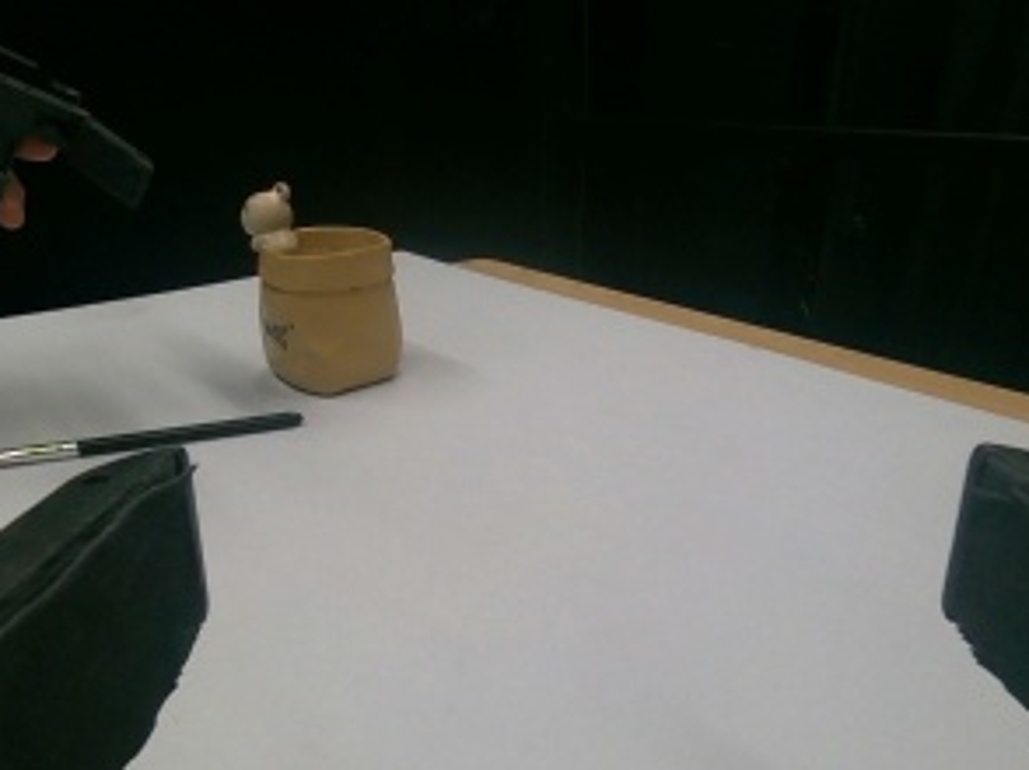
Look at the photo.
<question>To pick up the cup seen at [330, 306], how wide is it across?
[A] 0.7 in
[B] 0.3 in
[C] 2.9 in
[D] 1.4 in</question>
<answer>C</answer>
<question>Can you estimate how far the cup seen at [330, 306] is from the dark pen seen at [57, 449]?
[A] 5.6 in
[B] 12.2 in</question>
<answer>A</answer>
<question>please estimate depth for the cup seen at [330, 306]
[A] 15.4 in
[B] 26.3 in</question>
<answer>A</answer>
